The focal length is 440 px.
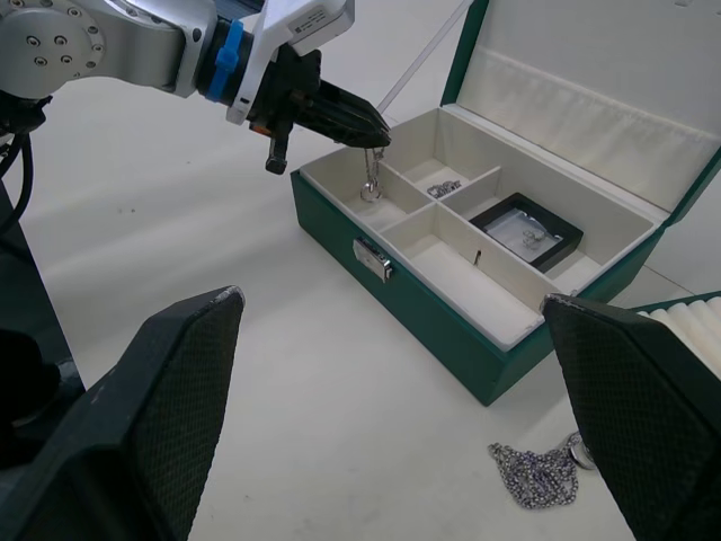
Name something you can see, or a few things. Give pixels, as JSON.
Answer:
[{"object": "chain", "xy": [370, 179]}]

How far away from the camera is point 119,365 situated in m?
0.07

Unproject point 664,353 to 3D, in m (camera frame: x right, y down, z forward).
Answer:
(0.049, 0.013, 0.069)

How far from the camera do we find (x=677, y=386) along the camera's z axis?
0.208 ft

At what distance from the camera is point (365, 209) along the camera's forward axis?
389 millimetres

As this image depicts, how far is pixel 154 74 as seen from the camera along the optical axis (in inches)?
10.78

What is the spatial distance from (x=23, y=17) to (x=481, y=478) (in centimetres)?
33.9

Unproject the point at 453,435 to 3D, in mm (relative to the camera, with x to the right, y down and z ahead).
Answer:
(55, 97, 256)

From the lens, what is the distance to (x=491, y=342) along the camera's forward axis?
23.8cm

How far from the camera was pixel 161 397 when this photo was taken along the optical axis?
0.203 ft

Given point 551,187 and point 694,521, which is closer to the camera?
point 694,521

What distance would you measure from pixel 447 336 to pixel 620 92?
214 millimetres

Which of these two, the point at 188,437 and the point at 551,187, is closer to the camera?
the point at 188,437

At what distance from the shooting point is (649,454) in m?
0.07

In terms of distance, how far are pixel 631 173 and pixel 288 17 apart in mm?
254

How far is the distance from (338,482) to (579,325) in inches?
7.65

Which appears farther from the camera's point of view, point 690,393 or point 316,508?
point 316,508

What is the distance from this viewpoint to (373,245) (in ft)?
0.96
